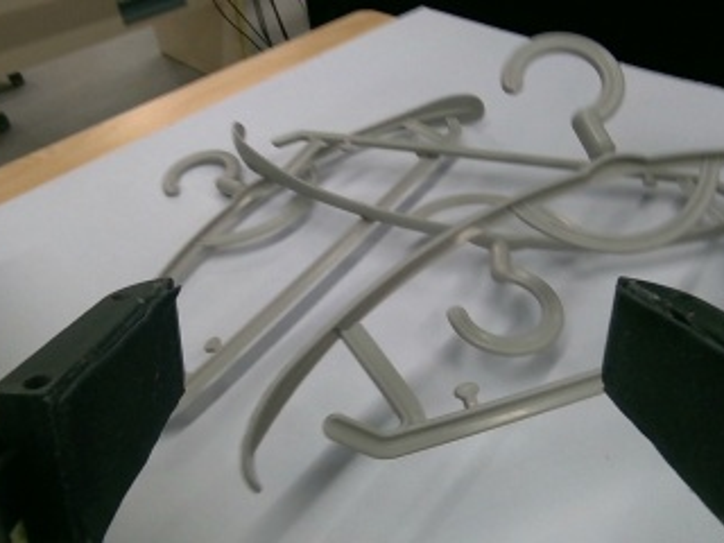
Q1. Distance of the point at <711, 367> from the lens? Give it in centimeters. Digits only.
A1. 7.3

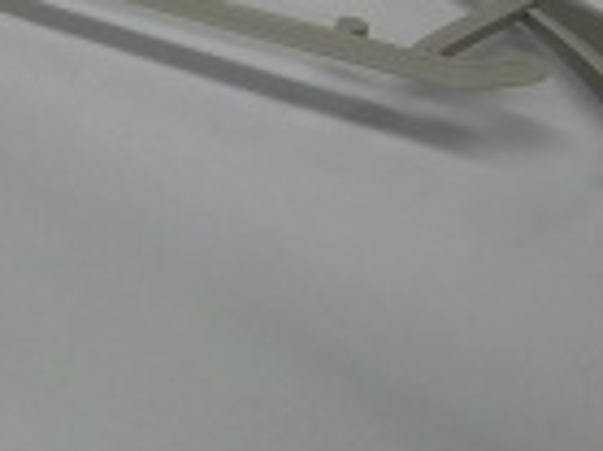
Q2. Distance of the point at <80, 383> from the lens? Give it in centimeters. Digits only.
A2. 23.2

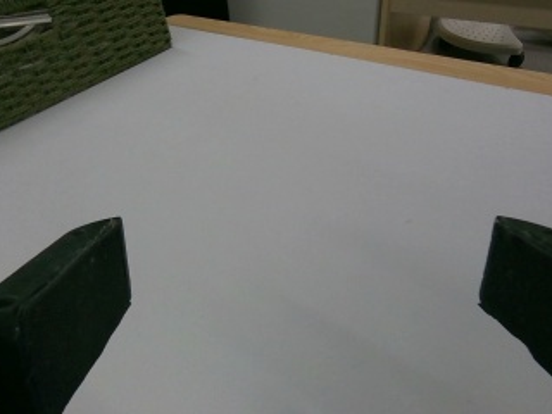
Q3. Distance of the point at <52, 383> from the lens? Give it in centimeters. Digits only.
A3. 6.4

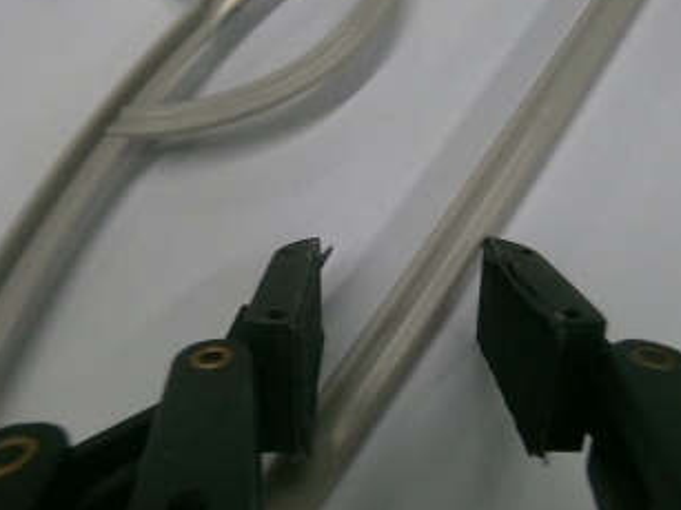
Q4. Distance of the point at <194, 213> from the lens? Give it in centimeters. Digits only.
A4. 12.5

